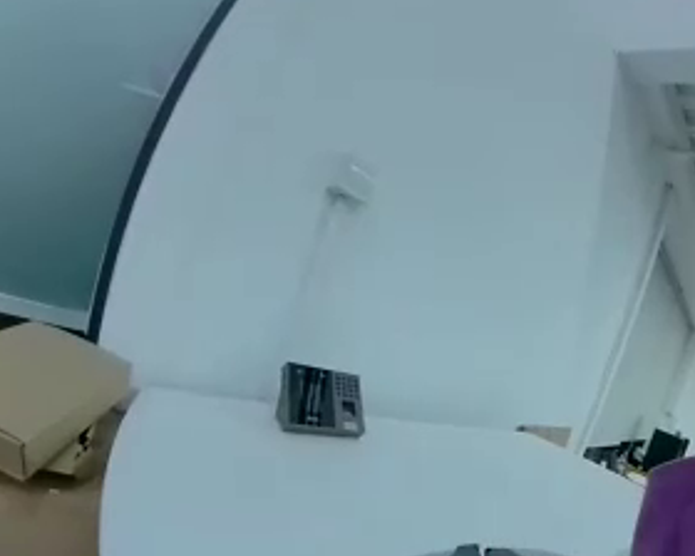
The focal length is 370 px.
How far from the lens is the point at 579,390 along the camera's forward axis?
1673mm

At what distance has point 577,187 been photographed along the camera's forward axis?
52.22 inches

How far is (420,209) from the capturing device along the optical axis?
966 mm

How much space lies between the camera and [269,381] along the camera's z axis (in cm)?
82.0

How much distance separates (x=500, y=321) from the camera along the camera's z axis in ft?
3.932

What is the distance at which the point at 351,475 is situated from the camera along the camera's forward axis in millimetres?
534

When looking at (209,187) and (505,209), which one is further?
(505,209)

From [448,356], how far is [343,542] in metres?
0.800

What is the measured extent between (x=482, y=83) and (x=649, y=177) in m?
1.524

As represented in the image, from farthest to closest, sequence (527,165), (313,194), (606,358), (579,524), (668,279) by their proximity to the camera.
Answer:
(668,279) → (606,358) → (527,165) → (313,194) → (579,524)

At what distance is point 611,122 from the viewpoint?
4.603 ft

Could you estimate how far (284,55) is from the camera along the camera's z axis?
743 mm

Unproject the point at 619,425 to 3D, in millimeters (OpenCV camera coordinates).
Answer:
(2504, 1319, 2681)

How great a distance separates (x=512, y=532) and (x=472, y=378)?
2.514 ft

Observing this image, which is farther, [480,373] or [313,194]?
[480,373]

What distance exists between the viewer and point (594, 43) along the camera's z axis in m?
1.251

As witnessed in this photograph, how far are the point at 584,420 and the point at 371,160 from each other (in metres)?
1.917

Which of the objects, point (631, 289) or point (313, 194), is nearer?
point (313, 194)

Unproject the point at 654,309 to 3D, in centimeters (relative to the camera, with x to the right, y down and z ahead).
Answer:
(268.5, 14.4, 262.0)

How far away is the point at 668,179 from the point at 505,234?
1833 millimetres

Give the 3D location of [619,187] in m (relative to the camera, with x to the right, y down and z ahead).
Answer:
(1.264, -0.519, 1.538)

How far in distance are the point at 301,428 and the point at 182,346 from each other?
0.906 ft

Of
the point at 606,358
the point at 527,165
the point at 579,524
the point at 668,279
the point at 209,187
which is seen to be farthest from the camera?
the point at 668,279
